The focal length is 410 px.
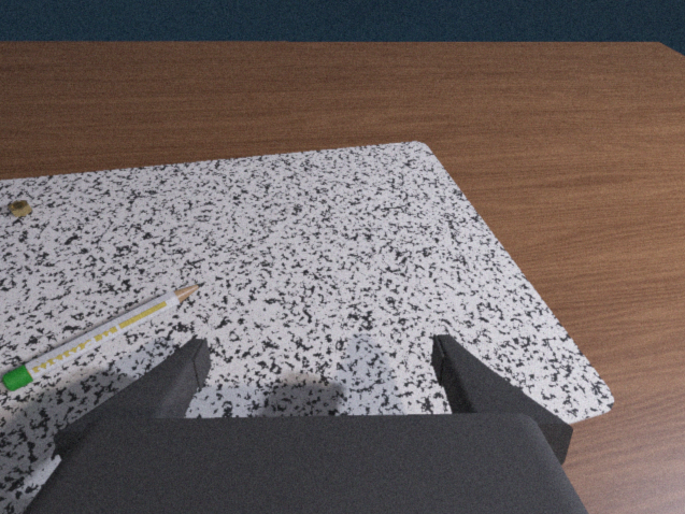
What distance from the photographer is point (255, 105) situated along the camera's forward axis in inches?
14.51

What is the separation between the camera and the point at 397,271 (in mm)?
244

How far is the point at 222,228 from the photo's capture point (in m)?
0.257

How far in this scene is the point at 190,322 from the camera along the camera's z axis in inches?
8.26

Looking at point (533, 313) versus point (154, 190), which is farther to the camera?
point (154, 190)

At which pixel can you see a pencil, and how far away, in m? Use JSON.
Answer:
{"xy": [94, 339], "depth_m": 0.191}

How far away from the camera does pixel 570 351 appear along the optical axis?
21.6cm

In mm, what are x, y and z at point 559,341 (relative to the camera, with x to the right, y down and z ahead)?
(116, 45, 219)

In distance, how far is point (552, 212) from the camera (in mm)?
298

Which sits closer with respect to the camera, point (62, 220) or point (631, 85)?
point (62, 220)

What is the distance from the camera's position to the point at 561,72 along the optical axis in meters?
0.476

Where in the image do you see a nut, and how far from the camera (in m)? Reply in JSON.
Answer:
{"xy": [19, 208], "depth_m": 0.254}

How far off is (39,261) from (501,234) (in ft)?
0.919

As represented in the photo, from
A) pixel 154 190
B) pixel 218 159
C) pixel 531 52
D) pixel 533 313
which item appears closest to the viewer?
pixel 533 313

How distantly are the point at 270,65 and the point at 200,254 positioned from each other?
27.3 centimetres

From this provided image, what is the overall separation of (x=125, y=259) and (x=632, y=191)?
0.366m

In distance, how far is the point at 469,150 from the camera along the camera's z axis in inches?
13.63

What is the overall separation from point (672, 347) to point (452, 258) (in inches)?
4.96

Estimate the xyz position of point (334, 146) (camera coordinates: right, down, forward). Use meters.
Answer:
(-0.006, -0.089, 0.334)
